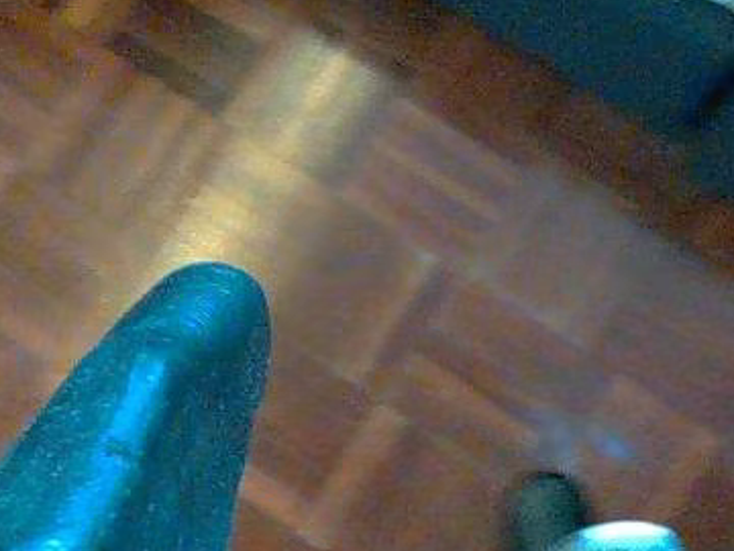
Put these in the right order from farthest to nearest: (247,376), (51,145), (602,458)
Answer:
(51,145) > (602,458) > (247,376)

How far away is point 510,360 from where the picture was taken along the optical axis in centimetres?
65.8

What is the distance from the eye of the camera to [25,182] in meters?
0.73

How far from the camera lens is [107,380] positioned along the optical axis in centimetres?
7.1

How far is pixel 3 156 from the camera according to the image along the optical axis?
2.404ft

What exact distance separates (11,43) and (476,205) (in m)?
0.43

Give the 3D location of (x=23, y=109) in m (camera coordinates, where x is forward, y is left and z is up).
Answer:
(0.736, 0.289, 0.142)

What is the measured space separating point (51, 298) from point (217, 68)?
0.768 ft

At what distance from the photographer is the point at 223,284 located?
91 mm

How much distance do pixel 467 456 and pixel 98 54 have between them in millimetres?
462

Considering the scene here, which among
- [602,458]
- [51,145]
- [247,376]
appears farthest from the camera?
[51,145]

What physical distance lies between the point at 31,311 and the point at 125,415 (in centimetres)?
69.1

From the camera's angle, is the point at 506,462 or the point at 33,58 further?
the point at 33,58

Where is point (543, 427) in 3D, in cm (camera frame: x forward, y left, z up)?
(64.8, -14.2, -12.3)

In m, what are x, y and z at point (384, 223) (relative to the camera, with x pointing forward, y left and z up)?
(0.683, -0.016, 0.043)

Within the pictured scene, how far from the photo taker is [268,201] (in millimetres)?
698

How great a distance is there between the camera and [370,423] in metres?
0.67

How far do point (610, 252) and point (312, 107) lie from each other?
27.7cm

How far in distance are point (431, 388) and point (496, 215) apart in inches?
5.97

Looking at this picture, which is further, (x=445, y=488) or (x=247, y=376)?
(x=445, y=488)

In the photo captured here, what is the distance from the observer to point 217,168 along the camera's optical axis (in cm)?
70.6

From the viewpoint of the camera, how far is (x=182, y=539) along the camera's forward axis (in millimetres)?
74
